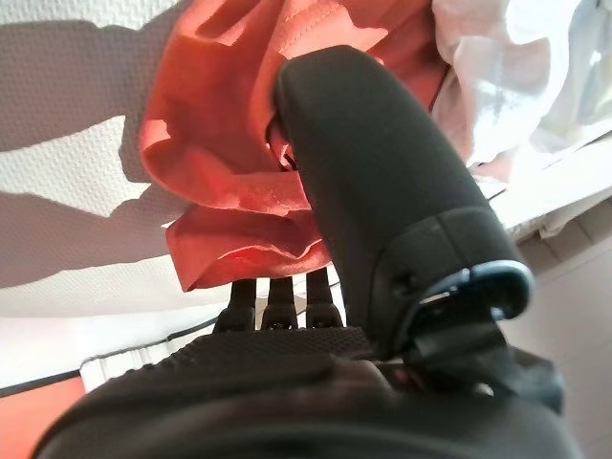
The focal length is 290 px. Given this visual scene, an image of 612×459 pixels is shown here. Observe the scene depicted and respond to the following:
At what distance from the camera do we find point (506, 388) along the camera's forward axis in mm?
47

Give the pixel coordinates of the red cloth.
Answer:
(230, 125)

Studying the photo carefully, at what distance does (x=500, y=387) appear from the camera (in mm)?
47
